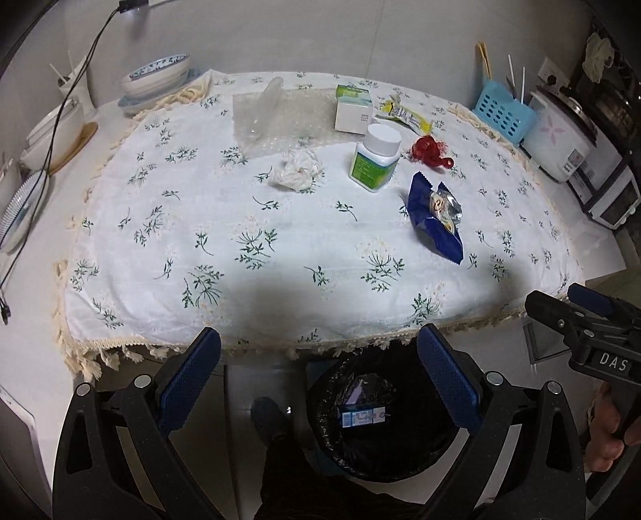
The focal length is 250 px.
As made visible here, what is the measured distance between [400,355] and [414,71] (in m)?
0.672

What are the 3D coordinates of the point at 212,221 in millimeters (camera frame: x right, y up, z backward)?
(-102, 41, -223)

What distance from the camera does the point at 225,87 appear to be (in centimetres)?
38.1

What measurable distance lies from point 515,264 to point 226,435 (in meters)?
1.058

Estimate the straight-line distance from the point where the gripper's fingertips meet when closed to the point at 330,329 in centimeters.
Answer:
7.7

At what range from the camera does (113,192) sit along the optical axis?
0.227 meters

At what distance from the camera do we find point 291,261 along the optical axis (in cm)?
21.2

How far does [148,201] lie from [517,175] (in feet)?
2.088

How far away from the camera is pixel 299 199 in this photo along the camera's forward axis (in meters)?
0.247

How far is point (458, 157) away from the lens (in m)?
0.340

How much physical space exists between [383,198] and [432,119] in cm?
30.9

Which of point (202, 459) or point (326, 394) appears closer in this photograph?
point (326, 394)

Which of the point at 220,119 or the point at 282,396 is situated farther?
the point at 282,396

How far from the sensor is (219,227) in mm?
220

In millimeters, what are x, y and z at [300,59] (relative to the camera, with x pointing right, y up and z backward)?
(-39, 459, -414)

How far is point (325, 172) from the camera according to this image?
10.71 inches

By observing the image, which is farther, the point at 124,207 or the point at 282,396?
the point at 282,396

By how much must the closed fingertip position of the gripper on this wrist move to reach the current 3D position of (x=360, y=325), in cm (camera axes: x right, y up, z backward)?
(3.6, -1.8, -7.4)

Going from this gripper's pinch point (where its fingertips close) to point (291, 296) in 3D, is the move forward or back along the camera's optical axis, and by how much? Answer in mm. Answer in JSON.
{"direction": "forward", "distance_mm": 66}

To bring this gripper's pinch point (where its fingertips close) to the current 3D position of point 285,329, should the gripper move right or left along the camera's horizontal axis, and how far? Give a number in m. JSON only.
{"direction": "left", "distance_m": 0.026}

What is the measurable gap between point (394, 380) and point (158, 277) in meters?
0.579

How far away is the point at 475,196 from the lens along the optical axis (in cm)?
29.6

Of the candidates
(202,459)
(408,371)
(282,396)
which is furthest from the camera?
(282,396)

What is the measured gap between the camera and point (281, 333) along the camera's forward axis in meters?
0.193

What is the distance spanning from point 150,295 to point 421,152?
0.374 m

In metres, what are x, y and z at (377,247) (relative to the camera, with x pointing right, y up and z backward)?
(0.057, 0.015, -0.230)

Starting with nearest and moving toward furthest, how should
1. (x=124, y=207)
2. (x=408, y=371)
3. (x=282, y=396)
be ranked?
(x=124, y=207)
(x=408, y=371)
(x=282, y=396)
